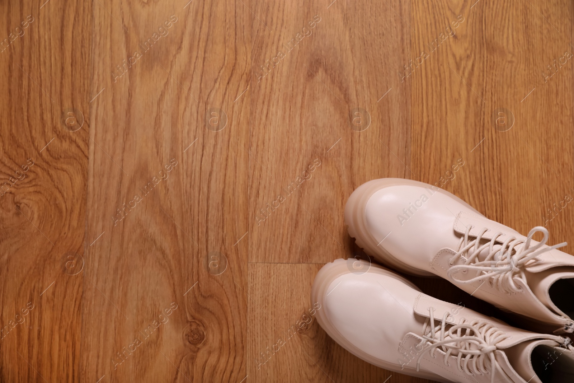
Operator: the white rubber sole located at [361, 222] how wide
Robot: Around 11 cm.
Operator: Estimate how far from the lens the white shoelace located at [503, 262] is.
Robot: Around 46 cm.
